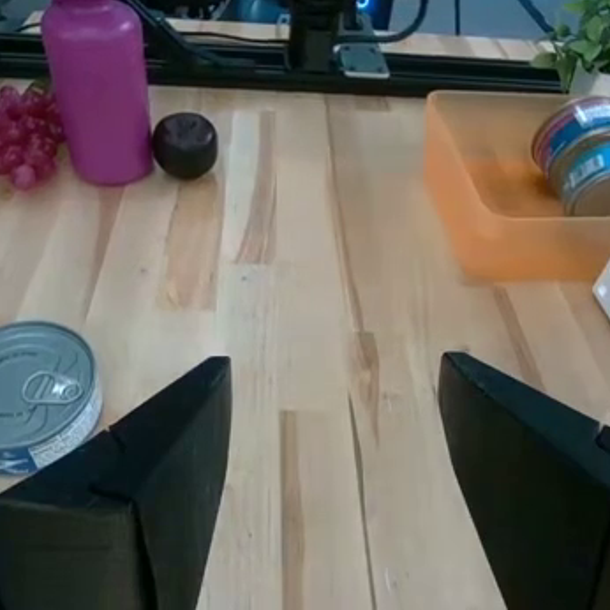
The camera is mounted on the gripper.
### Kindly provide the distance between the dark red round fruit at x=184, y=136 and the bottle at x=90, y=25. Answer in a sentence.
The straight-line distance between the dark red round fruit at x=184, y=136 and the bottle at x=90, y=25 is 10.9 cm.

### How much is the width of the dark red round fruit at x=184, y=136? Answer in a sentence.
Edge to edge, the dark red round fruit at x=184, y=136 spans 5.5 cm.

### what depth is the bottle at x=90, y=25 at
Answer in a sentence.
The z-distance from the camera to the bottle at x=90, y=25 is 40.7 cm.

